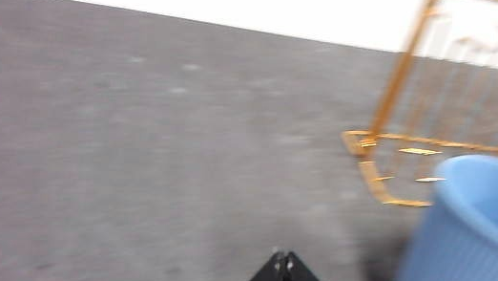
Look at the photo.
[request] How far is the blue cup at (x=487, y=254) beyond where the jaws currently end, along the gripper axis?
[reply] about 6.0 cm
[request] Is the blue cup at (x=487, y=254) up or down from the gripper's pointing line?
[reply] down
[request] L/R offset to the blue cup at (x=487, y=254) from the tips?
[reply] right by 9.3 cm
